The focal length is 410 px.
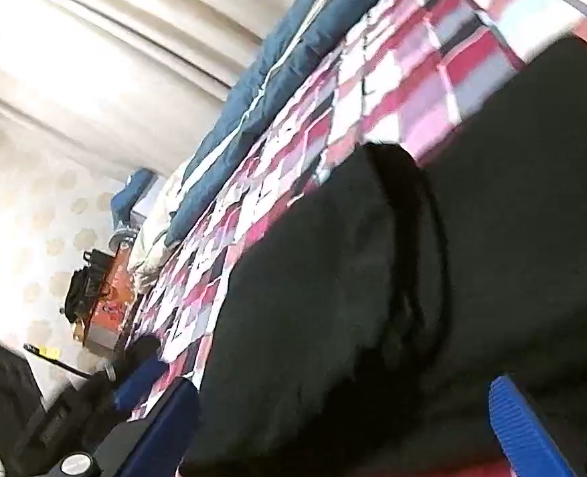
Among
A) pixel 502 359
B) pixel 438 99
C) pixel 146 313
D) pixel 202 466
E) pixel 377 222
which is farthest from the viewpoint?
pixel 146 313

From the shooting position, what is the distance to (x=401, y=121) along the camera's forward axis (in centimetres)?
39.3

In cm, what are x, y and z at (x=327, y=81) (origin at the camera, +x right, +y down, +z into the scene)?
(5.9, -30.0, 74.6)

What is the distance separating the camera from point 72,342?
215.1cm

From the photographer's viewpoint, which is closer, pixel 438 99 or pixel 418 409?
pixel 418 409

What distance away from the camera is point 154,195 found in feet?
7.723

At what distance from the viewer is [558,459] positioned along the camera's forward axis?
0.206 feet

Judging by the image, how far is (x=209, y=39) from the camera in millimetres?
1684

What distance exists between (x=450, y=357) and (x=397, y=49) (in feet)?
1.630

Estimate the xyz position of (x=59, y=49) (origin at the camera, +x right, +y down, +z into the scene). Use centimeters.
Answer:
(-122.1, -97.4, 170.1)

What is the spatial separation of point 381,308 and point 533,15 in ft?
0.924

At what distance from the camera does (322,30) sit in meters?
0.870

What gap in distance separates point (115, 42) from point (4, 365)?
6.169 ft

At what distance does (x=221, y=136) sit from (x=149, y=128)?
42.47 inches

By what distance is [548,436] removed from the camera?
0.230ft

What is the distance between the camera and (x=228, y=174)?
1.148 metres

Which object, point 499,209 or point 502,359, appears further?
point 499,209

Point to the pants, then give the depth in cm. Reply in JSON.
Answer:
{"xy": [445, 271], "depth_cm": 17.2}
